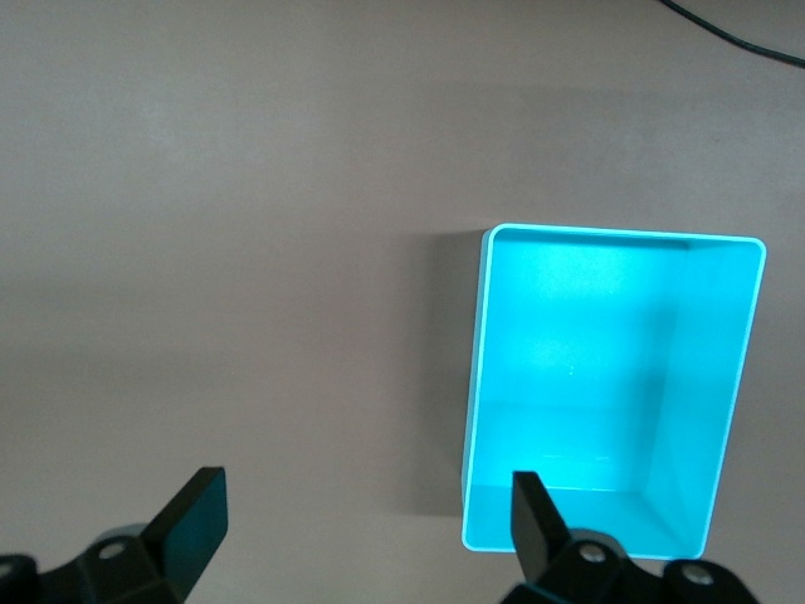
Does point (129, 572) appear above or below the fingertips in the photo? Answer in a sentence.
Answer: Point (129, 572) appears below the fingertips in the photo.
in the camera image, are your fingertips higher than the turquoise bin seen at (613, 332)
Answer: No.
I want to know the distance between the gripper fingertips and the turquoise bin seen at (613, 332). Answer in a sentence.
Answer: That's about 41.5 centimetres.
